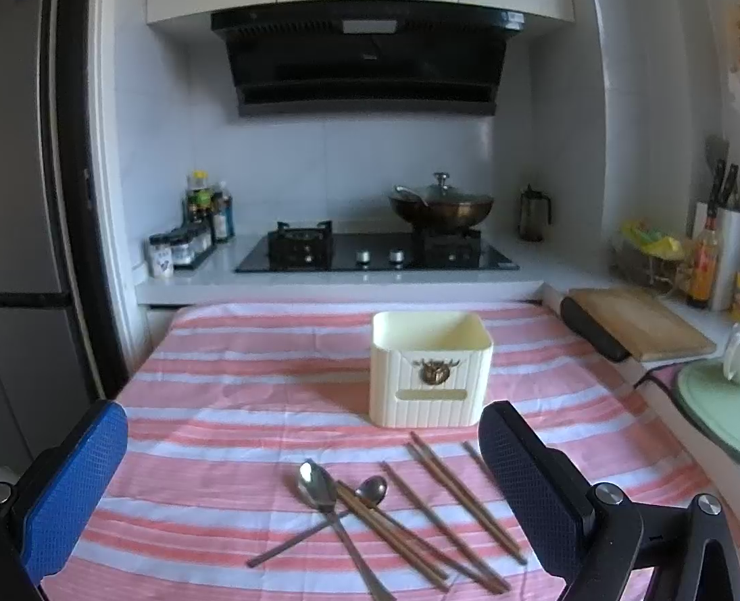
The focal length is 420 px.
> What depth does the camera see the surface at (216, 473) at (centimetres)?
Its depth is about 46.0 cm.
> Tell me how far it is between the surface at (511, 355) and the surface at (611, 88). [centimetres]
Straight line: 81.3 cm.
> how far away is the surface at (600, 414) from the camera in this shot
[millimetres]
Approximately 565 mm.
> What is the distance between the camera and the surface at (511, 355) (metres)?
Depth: 0.753 m.
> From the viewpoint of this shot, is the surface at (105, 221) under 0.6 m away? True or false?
false
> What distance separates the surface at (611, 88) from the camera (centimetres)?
Close to 91.1 cm.
